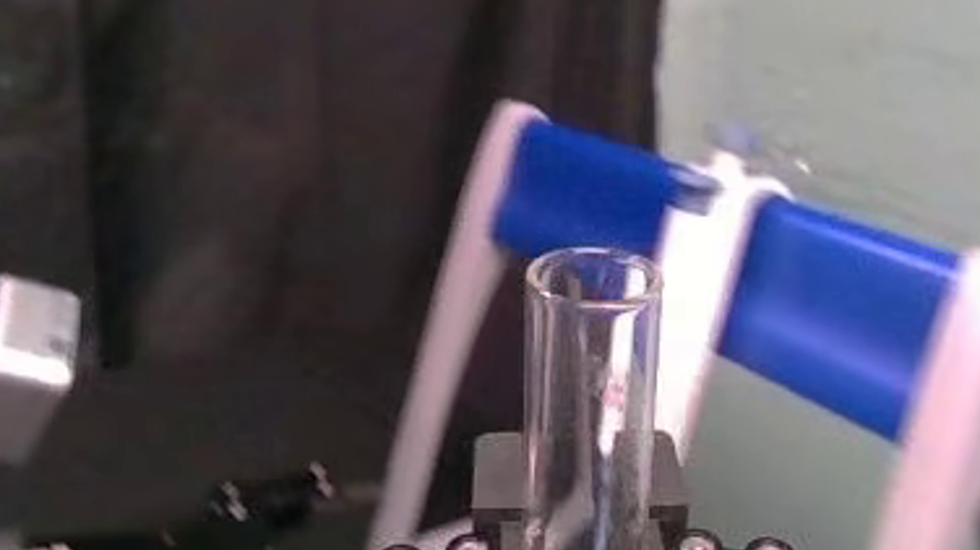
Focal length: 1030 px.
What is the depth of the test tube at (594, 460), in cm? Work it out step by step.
True size ≈ 1.6 cm
Endpoints: (528, 459), (651, 462)
Size in the image = √((651 − 528)² + (462 − 459)²) = 123 px
Depth = focal length × true size ÷ size in the image = 1030 × 1.6 ÷ 123 = 13.4 cm
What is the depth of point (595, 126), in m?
0.953
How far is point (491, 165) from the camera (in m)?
0.561
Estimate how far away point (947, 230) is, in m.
0.787
